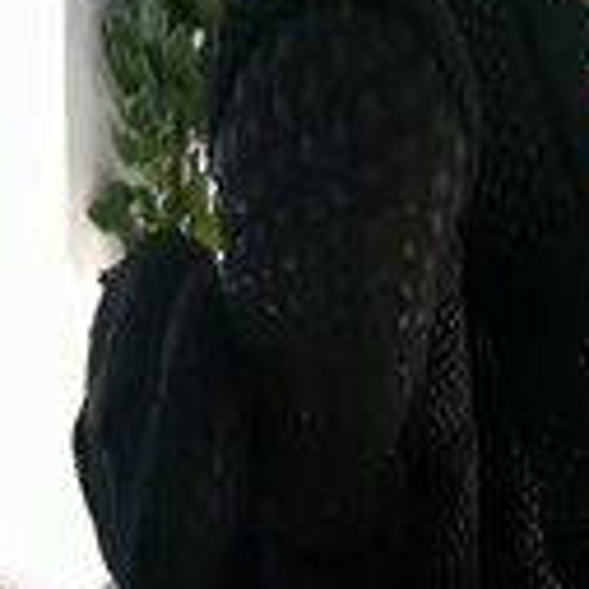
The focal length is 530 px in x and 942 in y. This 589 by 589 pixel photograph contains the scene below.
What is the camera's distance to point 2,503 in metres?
3.24

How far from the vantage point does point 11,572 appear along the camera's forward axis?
325.9 centimetres

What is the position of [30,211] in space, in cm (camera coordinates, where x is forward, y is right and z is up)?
(297.0, -137.8, 24.3)

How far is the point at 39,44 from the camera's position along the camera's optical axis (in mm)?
2810

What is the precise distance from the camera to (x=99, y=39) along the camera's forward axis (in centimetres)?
296.0

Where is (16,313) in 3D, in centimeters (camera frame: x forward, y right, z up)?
(307.1, -150.4, -6.2)

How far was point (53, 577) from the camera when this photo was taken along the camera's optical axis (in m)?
3.20

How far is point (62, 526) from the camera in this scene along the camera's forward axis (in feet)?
10.36

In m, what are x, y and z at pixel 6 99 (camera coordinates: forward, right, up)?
(2.891, -1.446, 0.554)

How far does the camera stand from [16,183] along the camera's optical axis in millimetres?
2960

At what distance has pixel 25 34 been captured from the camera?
2819 mm

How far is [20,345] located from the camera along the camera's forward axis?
3091mm
